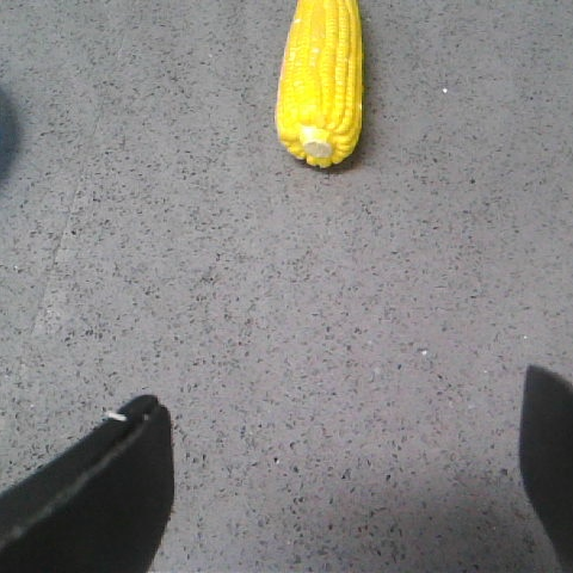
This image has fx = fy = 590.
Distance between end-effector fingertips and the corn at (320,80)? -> 10.4 in from the fingertips.
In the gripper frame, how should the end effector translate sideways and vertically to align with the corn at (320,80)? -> It's 0.6 in to the left and 2.2 in up.
